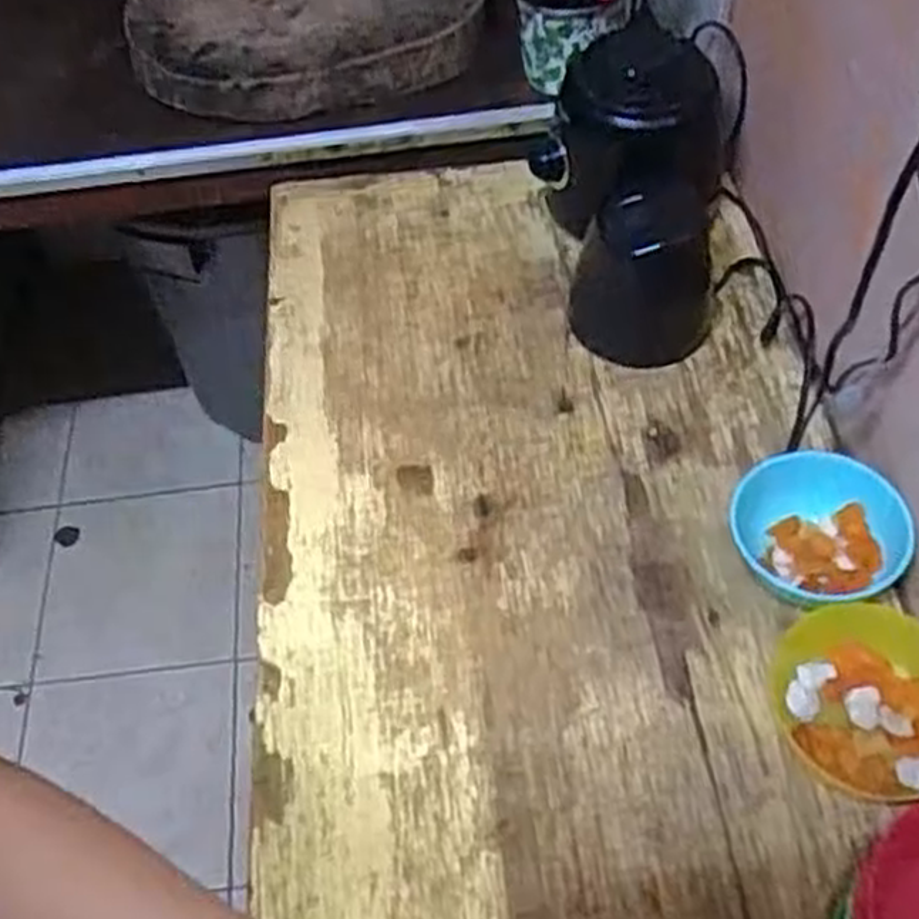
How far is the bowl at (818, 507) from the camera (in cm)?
75.0
